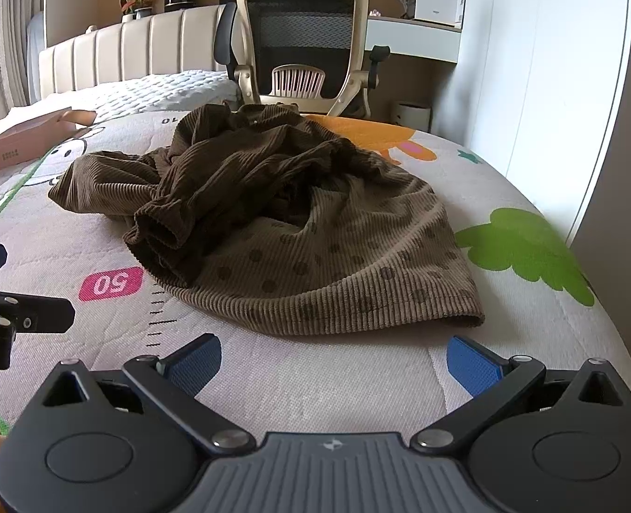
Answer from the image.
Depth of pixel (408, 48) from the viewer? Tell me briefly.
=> Roughly 52.4 in from the viewpoint.
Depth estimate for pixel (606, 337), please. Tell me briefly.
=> Approximately 8.0 in.
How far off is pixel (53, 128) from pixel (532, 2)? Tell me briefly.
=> I'd say 47.6 in.
